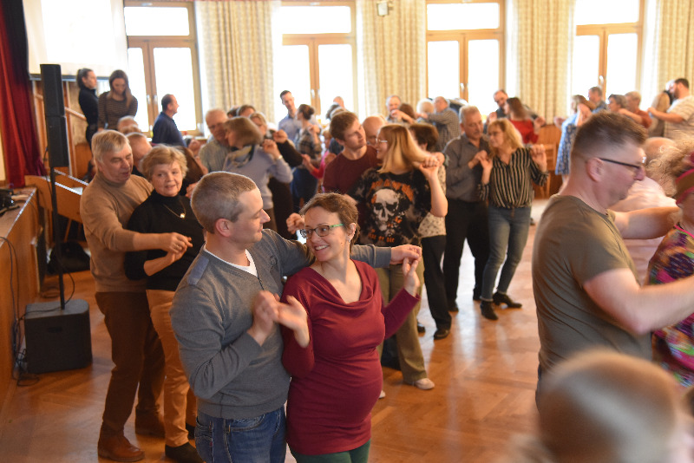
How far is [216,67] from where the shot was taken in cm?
1081

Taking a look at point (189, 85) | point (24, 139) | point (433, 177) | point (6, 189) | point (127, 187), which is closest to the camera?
point (127, 187)

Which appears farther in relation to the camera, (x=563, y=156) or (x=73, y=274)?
(x=563, y=156)

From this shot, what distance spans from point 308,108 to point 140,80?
14.5 ft

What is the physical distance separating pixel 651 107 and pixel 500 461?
27.2 feet

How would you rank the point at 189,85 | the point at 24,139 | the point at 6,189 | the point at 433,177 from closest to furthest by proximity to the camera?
the point at 433,177 → the point at 6,189 → the point at 24,139 → the point at 189,85

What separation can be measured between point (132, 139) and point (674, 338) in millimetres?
2940

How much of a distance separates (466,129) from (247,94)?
6617 millimetres

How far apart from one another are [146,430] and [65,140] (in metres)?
2.16

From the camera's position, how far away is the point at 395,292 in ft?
12.6

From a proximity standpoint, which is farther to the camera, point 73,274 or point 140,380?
point 73,274

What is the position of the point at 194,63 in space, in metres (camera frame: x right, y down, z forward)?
(-2.59, -2.85, 11.06)

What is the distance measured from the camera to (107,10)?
945 cm

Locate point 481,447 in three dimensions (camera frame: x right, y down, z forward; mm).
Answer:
(638, 1031, 3098)

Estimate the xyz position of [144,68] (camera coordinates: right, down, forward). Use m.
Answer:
(-3.37, -2.72, 10.83)

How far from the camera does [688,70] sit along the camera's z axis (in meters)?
12.2

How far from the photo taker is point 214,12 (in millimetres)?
10680

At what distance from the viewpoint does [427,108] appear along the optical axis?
776 cm

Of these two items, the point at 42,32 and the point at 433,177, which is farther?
the point at 42,32

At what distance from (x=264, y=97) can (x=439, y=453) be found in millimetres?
8897

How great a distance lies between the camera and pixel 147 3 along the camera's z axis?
34.9 feet

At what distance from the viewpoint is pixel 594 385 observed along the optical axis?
80 centimetres

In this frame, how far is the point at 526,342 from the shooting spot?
14.7 ft
